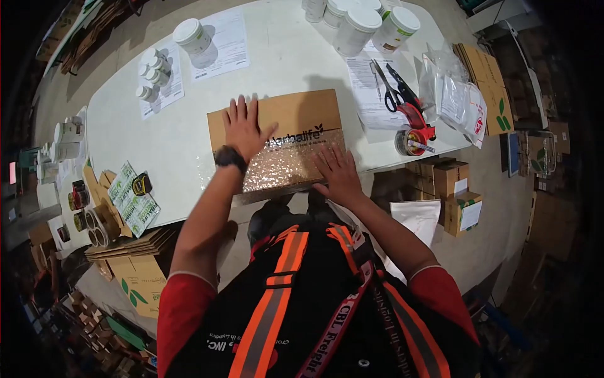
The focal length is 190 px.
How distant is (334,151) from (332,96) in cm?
14.0

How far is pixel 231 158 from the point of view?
36.9cm

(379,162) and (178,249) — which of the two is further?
(379,162)

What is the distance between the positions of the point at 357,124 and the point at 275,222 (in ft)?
1.334

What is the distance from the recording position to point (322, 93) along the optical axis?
1.425 ft

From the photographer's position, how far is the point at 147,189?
0.546 m

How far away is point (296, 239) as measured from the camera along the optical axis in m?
0.334

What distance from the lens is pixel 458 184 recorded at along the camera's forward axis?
887mm

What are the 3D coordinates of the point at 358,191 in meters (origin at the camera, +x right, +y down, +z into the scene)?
(0.140, 0.001, 0.435)

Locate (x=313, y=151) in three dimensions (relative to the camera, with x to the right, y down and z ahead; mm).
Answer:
(38, -96, 452)

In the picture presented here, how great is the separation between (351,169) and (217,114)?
1.169ft

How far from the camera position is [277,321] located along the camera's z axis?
0.602 feet

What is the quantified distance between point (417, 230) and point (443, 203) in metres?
0.307

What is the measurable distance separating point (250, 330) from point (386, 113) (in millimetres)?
668

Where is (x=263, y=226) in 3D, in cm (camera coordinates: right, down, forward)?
(-11.2, 11.3, 61.8)

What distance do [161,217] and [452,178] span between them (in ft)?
4.919

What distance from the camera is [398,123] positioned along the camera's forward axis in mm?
570

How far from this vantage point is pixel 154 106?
1.658 feet

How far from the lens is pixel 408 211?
88.7 centimetres
